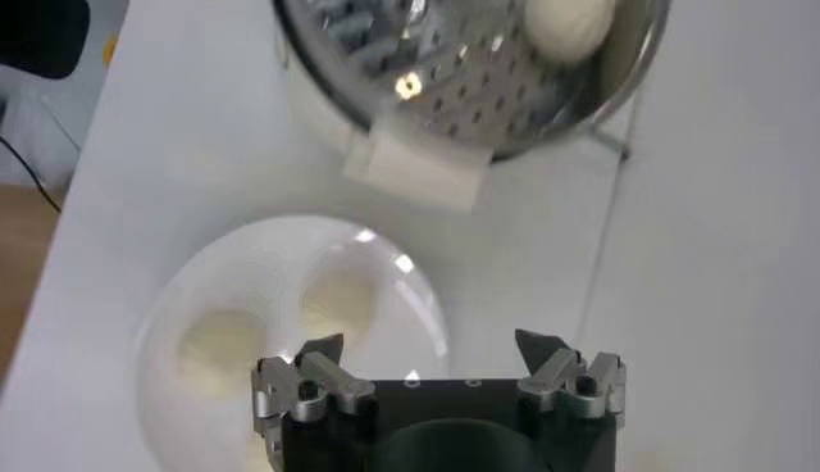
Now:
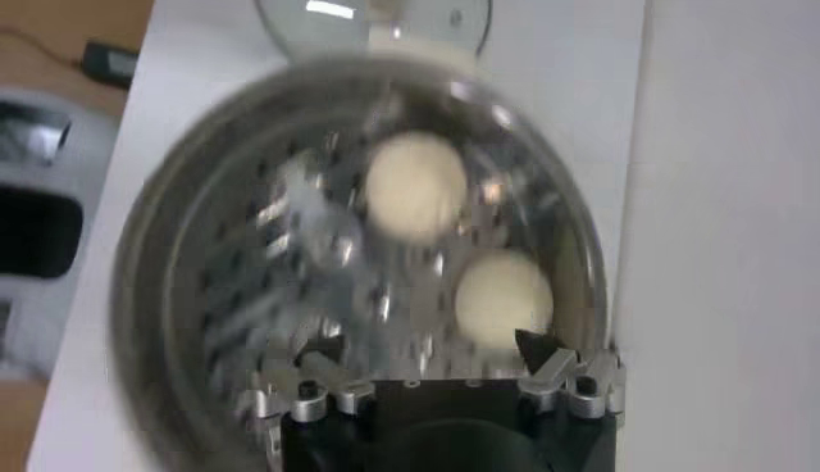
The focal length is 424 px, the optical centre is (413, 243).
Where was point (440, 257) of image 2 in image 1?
out of view
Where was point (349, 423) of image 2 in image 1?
on the gripper
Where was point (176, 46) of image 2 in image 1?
out of view
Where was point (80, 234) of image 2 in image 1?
[84, 36]
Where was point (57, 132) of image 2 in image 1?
out of view
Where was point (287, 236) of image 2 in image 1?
out of view
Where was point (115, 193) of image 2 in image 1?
out of view
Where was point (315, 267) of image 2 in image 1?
out of view
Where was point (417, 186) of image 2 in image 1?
out of view
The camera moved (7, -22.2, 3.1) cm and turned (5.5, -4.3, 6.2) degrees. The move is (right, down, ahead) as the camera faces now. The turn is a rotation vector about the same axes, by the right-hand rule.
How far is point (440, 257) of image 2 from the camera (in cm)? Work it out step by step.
Match in image 1: out of view, so can't triangulate
Depth by eye ≈ 32.8 cm
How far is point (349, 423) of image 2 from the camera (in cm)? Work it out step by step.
Match in image 1: it moves with the camera, so can't triangulate
Depth by eye ≈ 14.3 cm
